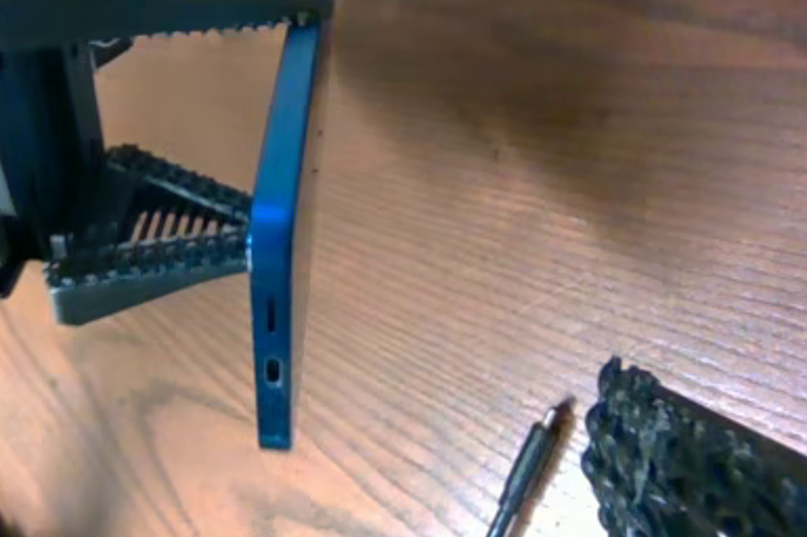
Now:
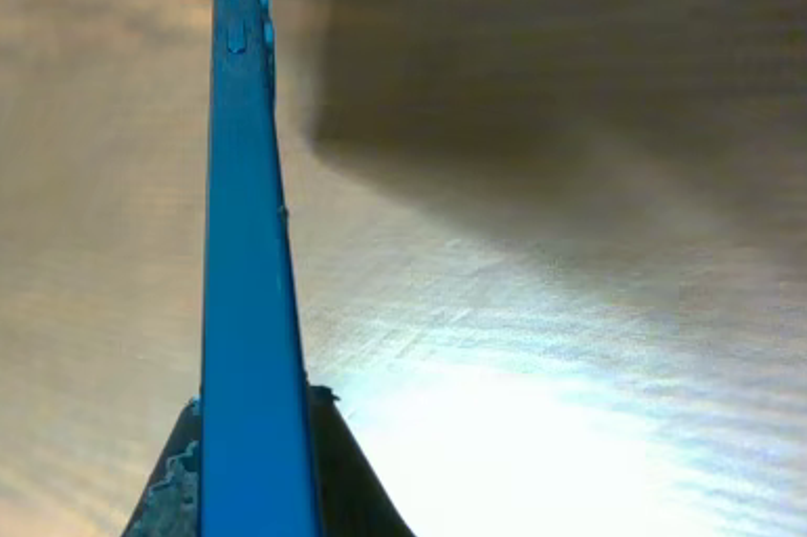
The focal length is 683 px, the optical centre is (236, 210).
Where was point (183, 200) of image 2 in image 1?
[512, 208]
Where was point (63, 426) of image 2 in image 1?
[340, 388]
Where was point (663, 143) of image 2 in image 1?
out of view
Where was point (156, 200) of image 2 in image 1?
[482, 202]
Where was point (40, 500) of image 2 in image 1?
[304, 446]
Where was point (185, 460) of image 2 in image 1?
on the gripper
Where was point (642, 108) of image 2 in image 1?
out of view
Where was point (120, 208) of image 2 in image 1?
[441, 203]
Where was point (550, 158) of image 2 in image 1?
out of view
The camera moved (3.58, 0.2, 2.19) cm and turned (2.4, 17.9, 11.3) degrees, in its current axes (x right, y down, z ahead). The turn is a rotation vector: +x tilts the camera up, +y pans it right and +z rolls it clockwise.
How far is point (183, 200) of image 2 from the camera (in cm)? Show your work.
Match in image 1: (512, 208)
Lens distortion: small
With the camera's turn undone = (512, 208) rotated by (-2.4, -17.9, -11.3) degrees = (284, 206)
Disparity in x = 284 - 183 = 101 px
Pixels from centre = 284 - 236 = 48 px
Depth = (focal length · move right - pixels from centre · move ahead) / disparity = (683 · 3.58 - 48 · 2.19) / 101 = (2445.14 - 105.12) / 101 = 2340.02 / 101 = 23.2 cm
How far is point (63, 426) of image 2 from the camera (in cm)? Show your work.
Match in image 1: (340, 388)
Lens distortion: small
With the camera's turn undone = (340, 388) rotated by (-2.4, -17.9, -11.3) degrees = (162, 415)
Disparity in x = 162 - 63 = 99 px
Pixels from centre = 162 - 236 = -74 px
Depth = (focal length · move right - pixels from centre · move ahead) / disparity = (683 · 3.58 - (-74) · 2.19) / 99 = (2445.14 - (-162.06)) / 99 = 2607.2 / 99 = 26.3 cm
